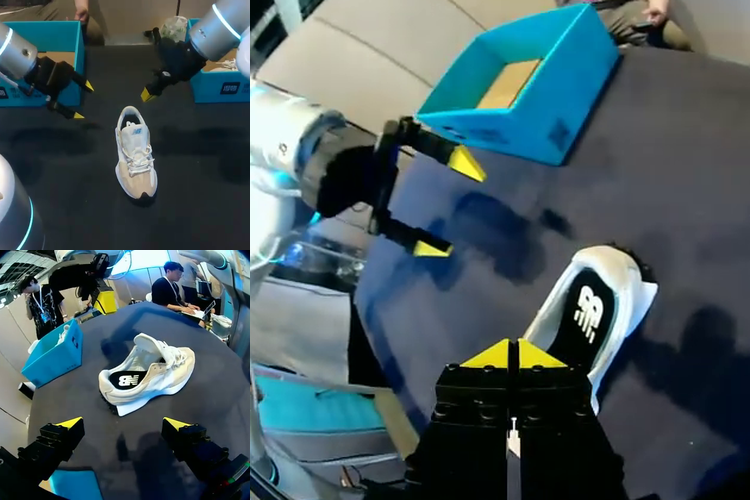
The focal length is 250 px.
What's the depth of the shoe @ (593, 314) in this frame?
About 22.9 cm
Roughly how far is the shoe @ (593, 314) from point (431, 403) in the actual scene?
About 40.9 cm
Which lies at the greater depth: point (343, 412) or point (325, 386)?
Point (343, 412)
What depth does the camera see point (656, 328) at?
About 24.0 cm
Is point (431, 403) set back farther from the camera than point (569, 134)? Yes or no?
Yes
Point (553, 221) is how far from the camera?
About 37.1 cm
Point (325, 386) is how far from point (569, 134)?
About 104.7 cm
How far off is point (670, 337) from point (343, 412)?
About 268.4 cm
